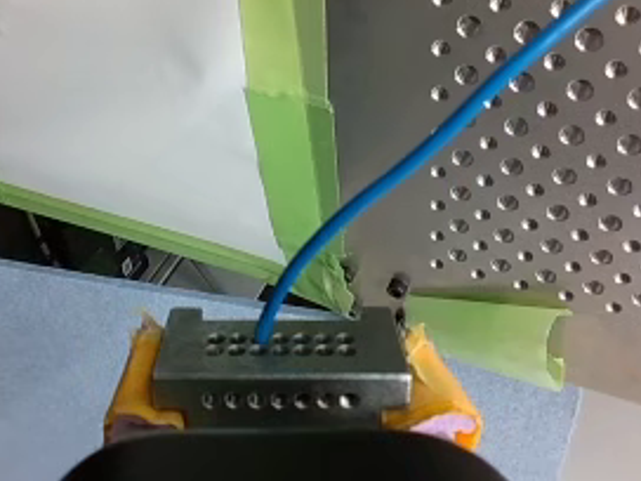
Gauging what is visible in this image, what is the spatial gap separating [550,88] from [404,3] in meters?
0.061

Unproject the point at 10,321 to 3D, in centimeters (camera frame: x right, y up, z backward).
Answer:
(-22.9, -6.0, -51.0)

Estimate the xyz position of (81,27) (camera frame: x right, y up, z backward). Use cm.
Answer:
(-12.1, 10.8, -35.4)

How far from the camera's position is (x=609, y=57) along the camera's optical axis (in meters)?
0.248

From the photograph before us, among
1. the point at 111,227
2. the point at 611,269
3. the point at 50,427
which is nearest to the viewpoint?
the point at 611,269

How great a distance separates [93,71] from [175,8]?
84 mm

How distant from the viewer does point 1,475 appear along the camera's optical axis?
0.699 m

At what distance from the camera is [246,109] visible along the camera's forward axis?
1.099 feet

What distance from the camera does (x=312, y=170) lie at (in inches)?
13.66

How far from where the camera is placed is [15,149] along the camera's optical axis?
1.522 feet

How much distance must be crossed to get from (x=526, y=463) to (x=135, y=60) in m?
0.338

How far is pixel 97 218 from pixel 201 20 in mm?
211

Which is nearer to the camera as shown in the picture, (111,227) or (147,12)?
(147,12)

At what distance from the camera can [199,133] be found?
363 mm

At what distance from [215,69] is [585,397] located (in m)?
0.266

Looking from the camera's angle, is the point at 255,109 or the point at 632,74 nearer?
the point at 632,74

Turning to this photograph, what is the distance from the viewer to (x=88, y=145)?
0.419 meters

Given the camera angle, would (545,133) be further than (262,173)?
No

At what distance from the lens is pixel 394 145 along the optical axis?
314 millimetres

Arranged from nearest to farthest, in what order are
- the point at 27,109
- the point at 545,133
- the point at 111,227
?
the point at 545,133, the point at 27,109, the point at 111,227

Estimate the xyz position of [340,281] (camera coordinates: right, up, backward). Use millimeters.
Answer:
(11, -23, -396)

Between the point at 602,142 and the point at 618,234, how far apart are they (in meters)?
0.046

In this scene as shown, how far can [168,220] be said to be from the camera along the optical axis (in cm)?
44.1
